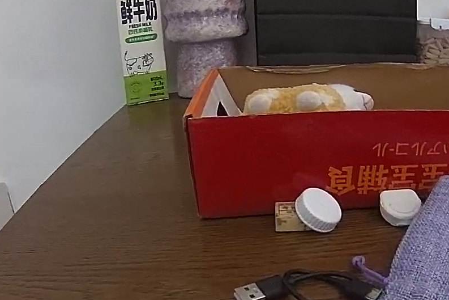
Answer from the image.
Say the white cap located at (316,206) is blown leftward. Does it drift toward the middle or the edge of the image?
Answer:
the middle
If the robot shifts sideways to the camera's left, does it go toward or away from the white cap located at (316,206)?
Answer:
away from
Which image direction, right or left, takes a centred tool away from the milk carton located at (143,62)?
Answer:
right
